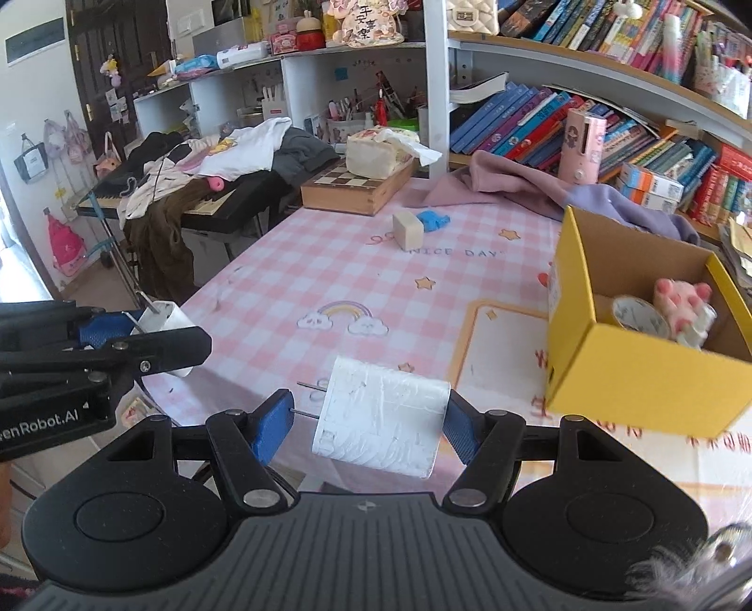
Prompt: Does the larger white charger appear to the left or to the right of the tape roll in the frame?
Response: left

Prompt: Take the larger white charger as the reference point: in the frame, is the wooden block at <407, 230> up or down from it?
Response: up

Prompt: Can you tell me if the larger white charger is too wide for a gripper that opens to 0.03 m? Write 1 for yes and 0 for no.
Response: 1

